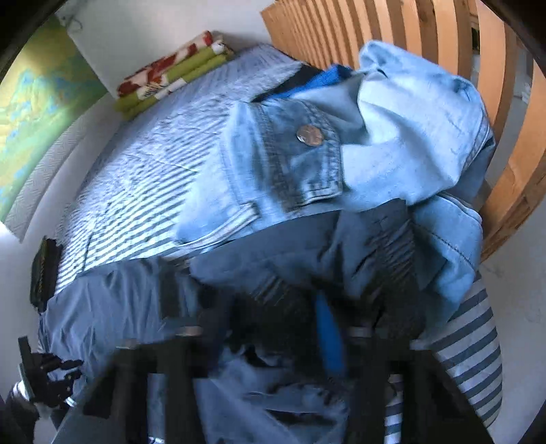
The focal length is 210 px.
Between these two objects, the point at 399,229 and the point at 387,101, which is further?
the point at 387,101

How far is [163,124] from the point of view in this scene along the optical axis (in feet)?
2.013

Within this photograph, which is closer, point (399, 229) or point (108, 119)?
point (399, 229)

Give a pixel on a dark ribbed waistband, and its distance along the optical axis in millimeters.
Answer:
(273, 307), 102 millimeters

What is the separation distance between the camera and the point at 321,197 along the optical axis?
0.132 metres

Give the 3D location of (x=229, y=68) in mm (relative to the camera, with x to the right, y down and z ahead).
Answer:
(-215, -834, 799)

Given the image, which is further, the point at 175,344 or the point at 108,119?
the point at 108,119

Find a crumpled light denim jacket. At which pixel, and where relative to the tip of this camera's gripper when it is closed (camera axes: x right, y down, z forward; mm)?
(290,154), offset (11, -92, 8)

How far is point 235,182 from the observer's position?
0.135 m

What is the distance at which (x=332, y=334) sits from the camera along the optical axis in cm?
7.4

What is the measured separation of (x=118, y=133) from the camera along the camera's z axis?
1085 mm

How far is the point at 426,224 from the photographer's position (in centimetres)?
12.0

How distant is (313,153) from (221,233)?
8.5 centimetres

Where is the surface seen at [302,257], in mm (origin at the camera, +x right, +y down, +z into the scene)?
(15, 10, 106)

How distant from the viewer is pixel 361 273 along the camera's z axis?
0.320 ft

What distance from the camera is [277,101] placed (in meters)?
0.150

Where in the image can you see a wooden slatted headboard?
(427, 41)

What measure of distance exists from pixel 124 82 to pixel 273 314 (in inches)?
61.95

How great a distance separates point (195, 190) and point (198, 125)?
419mm

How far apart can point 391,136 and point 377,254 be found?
86 mm
